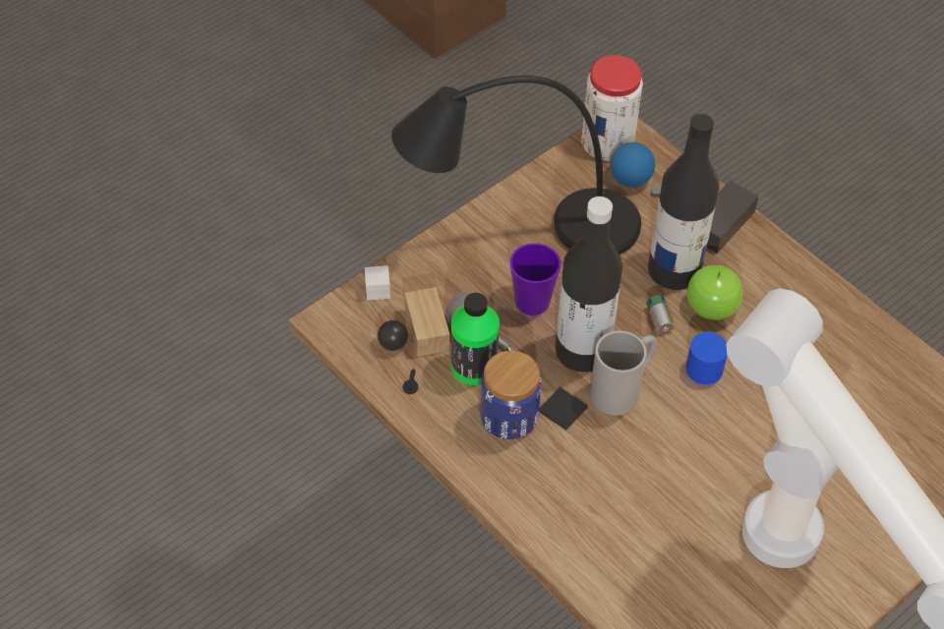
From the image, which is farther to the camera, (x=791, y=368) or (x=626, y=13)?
(x=626, y=13)

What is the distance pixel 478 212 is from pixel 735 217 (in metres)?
0.371

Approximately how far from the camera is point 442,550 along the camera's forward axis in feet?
10.040

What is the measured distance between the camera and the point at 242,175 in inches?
142.74

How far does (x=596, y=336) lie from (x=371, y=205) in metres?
1.538

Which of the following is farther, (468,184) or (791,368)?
(468,184)

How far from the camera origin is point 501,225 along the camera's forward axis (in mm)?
2331

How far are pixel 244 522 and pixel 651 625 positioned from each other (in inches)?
51.75

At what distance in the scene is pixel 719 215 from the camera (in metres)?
2.298

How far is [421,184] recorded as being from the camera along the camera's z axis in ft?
11.869

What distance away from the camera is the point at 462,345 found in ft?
6.877

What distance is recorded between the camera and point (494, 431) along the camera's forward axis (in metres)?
2.100

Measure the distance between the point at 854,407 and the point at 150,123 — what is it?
2356 millimetres

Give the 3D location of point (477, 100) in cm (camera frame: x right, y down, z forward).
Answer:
(1.3, -50.4, 377.7)

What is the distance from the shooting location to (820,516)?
2.009 meters

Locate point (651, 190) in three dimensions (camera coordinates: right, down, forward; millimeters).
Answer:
(265, -184, 2367)

